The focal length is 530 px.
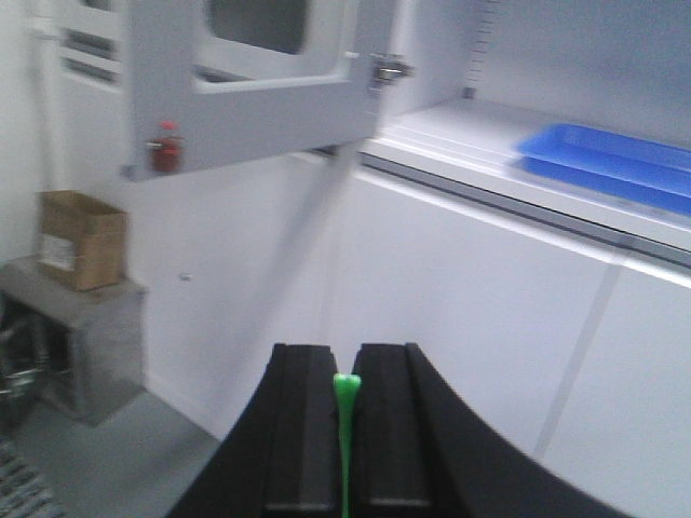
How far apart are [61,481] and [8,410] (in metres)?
0.256

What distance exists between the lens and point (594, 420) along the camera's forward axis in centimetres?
80.6

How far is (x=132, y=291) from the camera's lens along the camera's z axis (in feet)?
4.403

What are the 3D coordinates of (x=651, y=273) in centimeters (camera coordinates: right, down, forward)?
(39.4, 4.0, 70.1)

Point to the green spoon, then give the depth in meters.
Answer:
(346, 417), 0.101 meters

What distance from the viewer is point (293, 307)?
1.091 m

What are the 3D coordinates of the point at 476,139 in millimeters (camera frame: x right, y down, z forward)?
(218, -174, 906)

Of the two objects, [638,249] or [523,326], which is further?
[523,326]

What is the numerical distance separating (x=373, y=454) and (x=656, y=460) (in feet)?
2.825

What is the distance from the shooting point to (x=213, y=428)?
1.399 m

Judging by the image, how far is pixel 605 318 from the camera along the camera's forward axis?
2.463 ft

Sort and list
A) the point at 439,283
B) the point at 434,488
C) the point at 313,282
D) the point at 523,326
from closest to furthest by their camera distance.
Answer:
the point at 434,488
the point at 523,326
the point at 439,283
the point at 313,282

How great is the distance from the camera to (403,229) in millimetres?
891

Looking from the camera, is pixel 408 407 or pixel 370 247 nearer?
pixel 408 407

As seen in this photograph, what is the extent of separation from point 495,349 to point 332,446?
2.708 feet

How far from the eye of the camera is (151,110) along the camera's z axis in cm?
55.4

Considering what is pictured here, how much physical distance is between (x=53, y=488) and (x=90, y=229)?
1.966 ft

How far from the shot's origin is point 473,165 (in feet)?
2.603
